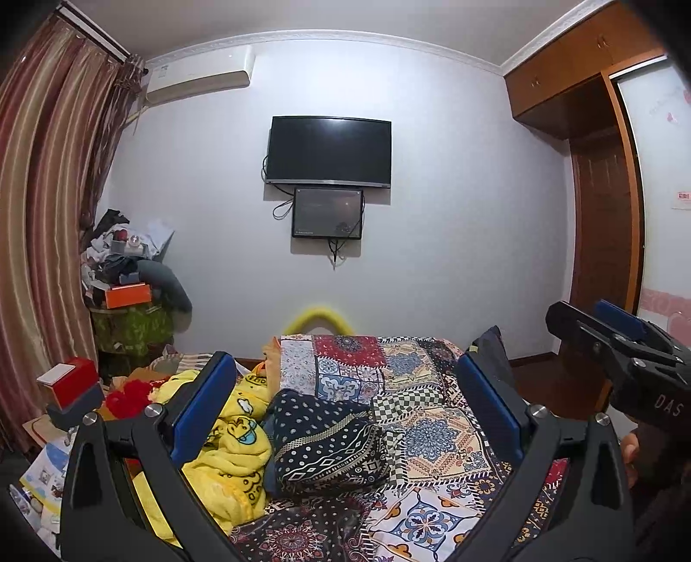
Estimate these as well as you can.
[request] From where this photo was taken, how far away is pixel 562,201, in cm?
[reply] 164.3 cm
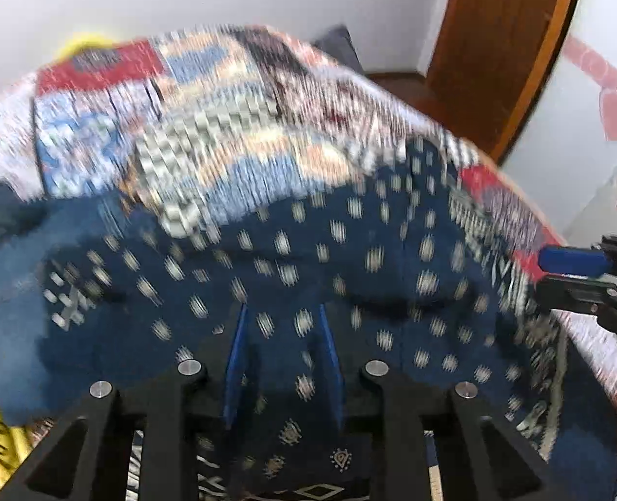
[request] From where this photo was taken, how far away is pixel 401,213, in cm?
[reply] 26.7 cm
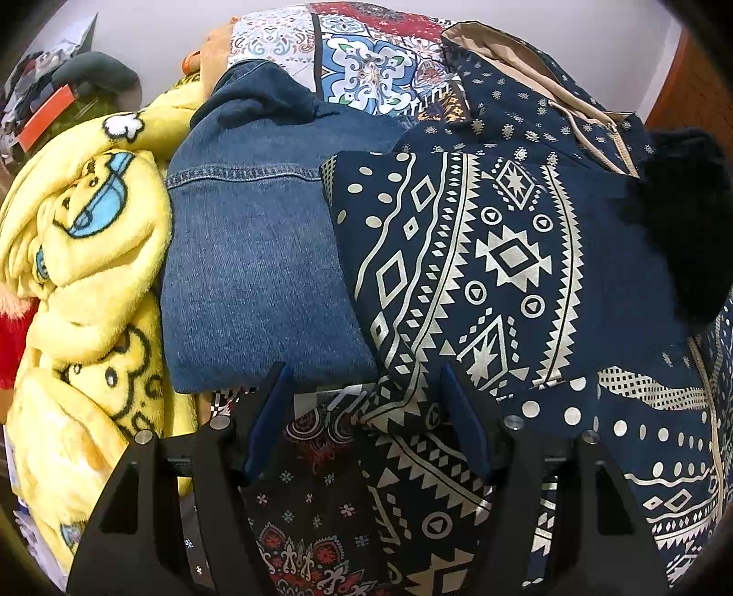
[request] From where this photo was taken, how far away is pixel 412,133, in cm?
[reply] 17.7 cm
